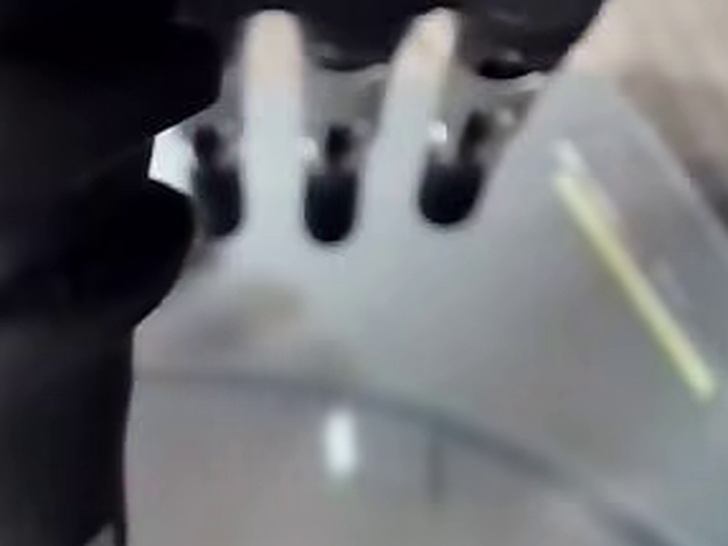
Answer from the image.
Q1. how far away is the surface at x=188, y=69 from the camera in this shot
a) 3.0 centimetres
b) 1.5 centimetres
c) 6.2 centimetres
A1. c

Q2. how far away is the surface at x=3, y=105 from the camera in this shot
a) 3.1 centimetres
b) 5.0 centimetres
c) 7.9 centimetres
A2. b

Q3. how far away is the surface at x=67, y=361 from the camera in this shot
a) 3.8 centimetres
b) 5.7 centimetres
A3. b

Q4. how far away is the surface at x=125, y=293 from the camera in this shot
a) 3.1 centimetres
b) 5.9 centimetres
A4. b

Q5. how far away is the surface at x=396, y=11 from the camera in this shot
a) 9.4 centimetres
b) 16.1 centimetres
A5. a

Q6. For the log: distance between the surface at x=396, y=11 and the surface at x=67, y=361?
a) 12.0 centimetres
b) 1.4 centimetres
c) 2.9 centimetres
d) 5.9 centimetres
A6. d

Q7. If you measured straight from the surface at x=188, y=69 to the surface at x=3, y=105 with a ruler, what would you get?
A7. 1.6 centimetres

